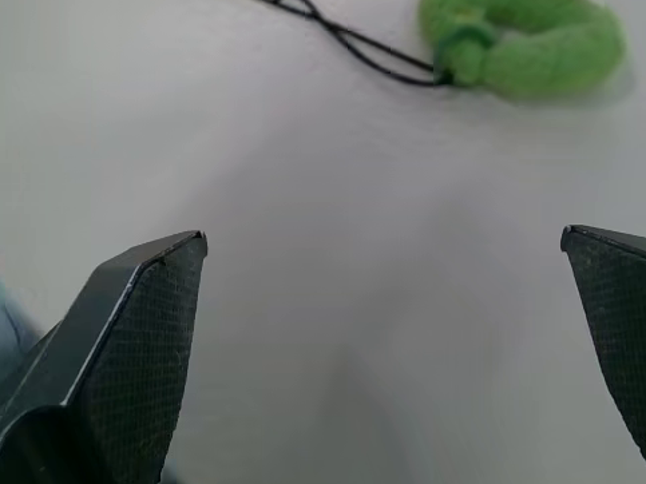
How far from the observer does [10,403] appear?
5.8 cm

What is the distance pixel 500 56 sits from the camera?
0.190m

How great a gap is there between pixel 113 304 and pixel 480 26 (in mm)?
178

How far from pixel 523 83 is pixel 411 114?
4.3 centimetres

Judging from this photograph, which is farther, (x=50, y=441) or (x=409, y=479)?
(x=409, y=479)

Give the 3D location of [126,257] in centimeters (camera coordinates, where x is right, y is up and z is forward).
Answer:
(-3.0, -0.2, 8.1)

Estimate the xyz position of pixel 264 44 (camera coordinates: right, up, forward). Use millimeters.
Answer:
(-24, 81, 215)

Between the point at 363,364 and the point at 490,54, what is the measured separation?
12.5 centimetres

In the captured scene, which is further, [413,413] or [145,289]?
[413,413]

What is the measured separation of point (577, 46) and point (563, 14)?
0.019m

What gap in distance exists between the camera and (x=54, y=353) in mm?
63

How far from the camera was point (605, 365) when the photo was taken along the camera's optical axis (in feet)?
0.288

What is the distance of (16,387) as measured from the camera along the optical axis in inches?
2.35

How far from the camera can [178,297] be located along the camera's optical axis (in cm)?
8.8

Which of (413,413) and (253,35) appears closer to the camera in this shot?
(413,413)

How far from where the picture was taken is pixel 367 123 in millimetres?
190

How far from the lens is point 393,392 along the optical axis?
13.9 cm
